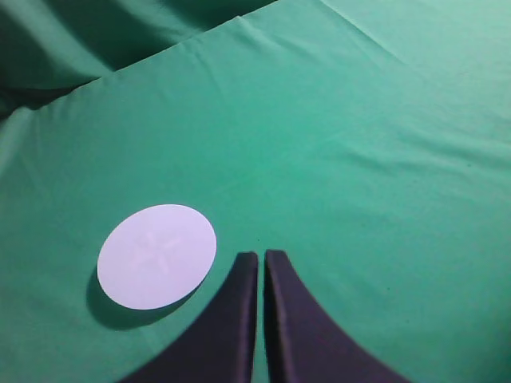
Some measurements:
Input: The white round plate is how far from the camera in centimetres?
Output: Seen from the camera, the white round plate lies at a depth of 39.1 cm.
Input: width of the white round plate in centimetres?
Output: The width of the white round plate is 11.8 cm.
